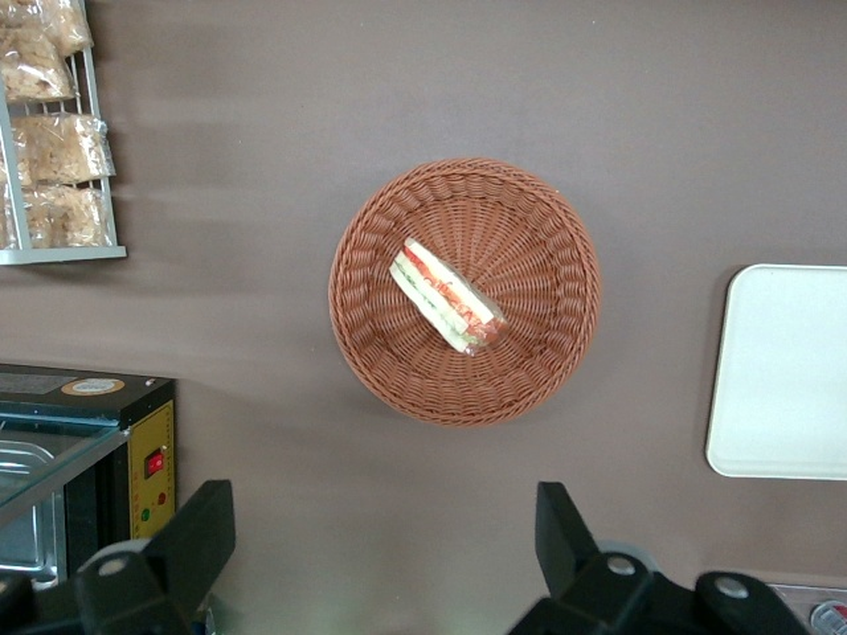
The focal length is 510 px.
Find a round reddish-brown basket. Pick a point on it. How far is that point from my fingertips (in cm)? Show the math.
Where the fingertips would meet: at (389, 488), depth ≈ 16.3 cm
Round reddish-brown basket: at (483, 214), depth ≈ 58.0 cm
Forward = object depth - fingertip depth = 58.0 - 16.3 = 41.7 cm
Right of the fingertips ≈ 7.6 cm
Down from the fingertips ≈ -17.6 cm
Straight-line distance = √(forward² + right² + down²) = √(41.7² + 7.6² + (-17.6)²) = 45.9 cm
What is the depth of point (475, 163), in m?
0.528
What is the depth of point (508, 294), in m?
0.595
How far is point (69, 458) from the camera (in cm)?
45.7
